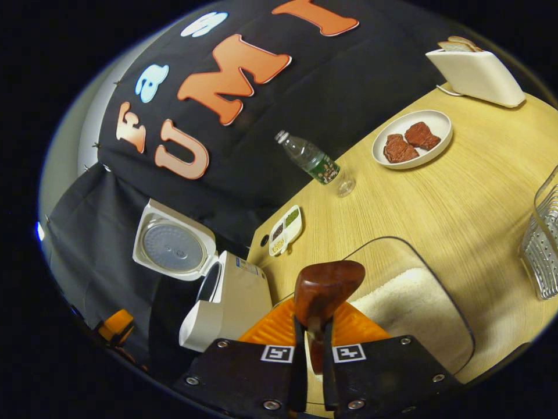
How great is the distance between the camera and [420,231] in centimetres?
21.0

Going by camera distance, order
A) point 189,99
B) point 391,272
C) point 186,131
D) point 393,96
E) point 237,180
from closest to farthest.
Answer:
point 391,272
point 393,96
point 189,99
point 186,131
point 237,180

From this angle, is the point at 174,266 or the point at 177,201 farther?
the point at 177,201

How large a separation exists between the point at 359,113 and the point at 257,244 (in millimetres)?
727

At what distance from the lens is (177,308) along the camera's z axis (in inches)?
32.60

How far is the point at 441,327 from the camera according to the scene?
9.9 cm

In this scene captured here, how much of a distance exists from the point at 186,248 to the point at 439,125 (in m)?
0.707

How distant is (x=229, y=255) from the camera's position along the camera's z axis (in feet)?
1.398

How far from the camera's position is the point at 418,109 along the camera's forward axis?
342mm

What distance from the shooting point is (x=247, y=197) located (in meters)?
0.856

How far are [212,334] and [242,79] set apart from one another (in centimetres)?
73.9

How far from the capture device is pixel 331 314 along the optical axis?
0.087 meters

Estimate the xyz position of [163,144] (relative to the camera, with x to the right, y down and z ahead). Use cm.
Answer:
(-53.8, -32.4, 67.2)

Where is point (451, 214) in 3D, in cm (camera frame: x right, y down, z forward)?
(23.3, 0.6, 17.2)

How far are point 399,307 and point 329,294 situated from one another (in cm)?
17.9

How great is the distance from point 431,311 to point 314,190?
21.00 inches

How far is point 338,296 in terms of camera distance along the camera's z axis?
76 millimetres

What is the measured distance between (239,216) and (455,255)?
0.903 meters

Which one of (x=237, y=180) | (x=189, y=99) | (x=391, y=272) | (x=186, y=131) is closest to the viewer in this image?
(x=391, y=272)

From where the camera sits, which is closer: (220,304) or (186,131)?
(220,304)

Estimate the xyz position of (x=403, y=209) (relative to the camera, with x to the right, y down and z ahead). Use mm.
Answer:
(207, 0, 261)

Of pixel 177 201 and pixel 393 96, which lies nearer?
pixel 393 96

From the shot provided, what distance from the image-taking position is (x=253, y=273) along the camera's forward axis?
1.395ft
